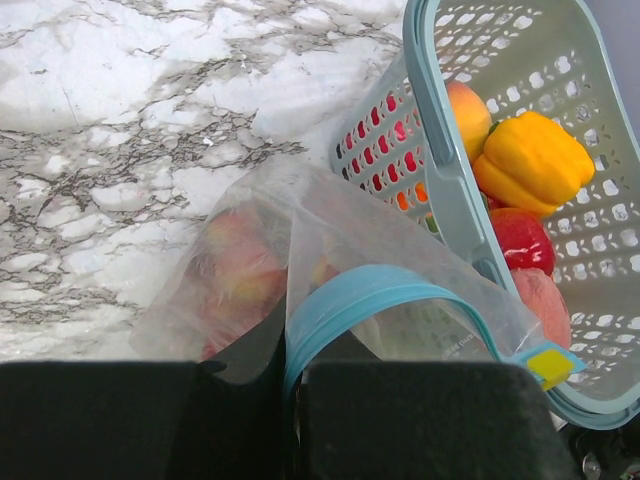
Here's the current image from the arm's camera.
Of the spot at pixel (179, 94) and the spot at pixel (528, 278), the one in front from the camera's view is the spot at pixel (528, 278).
Along the camera's viewing axis, the spot at pixel (409, 61) is 22 cm out.
From the lens, the spot at pixel (0, 165) is about 27 cm away.
